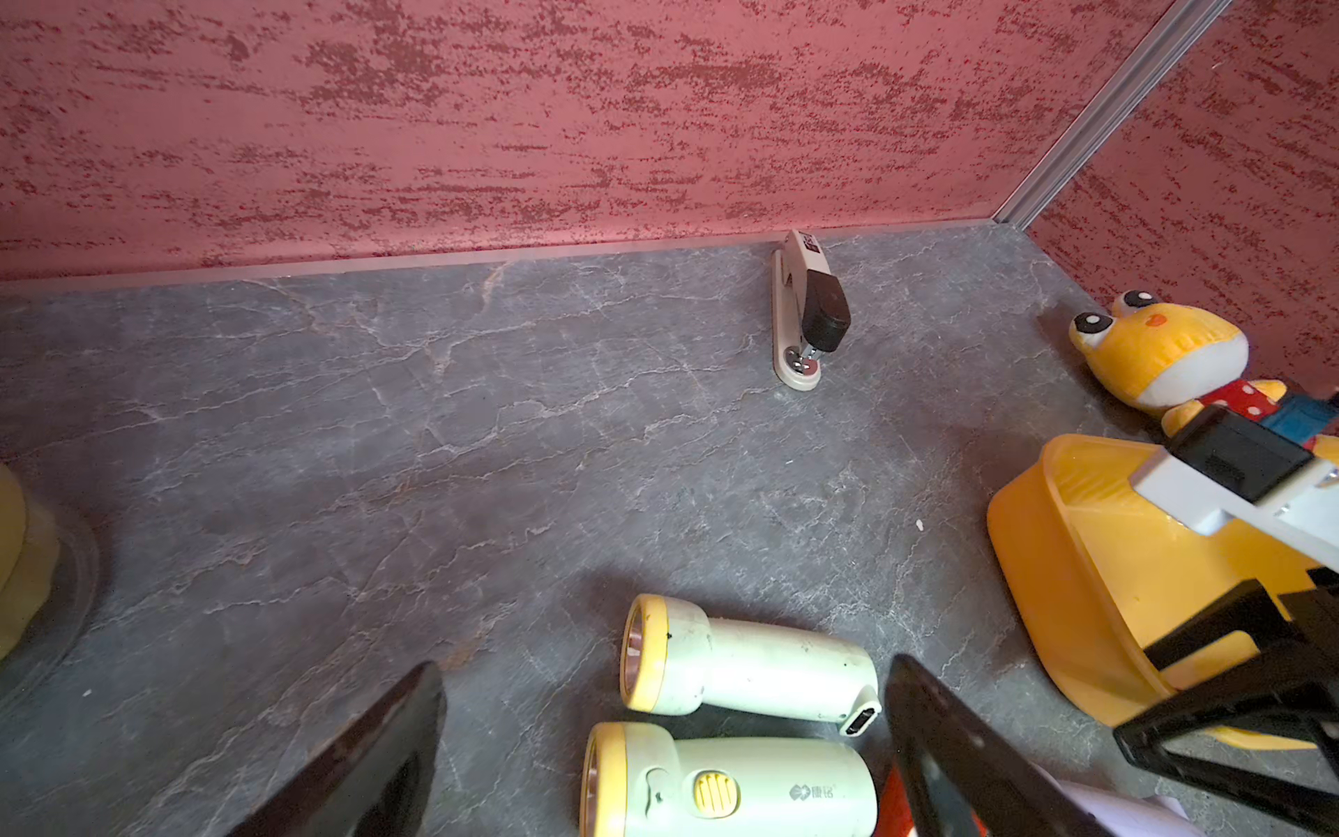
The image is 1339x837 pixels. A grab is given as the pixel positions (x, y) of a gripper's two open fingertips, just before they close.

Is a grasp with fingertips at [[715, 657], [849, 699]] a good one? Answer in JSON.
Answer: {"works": false, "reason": "finger_hits_object"}

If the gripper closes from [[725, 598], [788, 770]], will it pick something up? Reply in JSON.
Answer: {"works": true}

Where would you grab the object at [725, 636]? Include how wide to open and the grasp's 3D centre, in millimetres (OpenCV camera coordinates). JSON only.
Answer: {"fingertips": [[739, 609], [742, 745]], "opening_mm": 57, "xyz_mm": [38, 119, 233]}

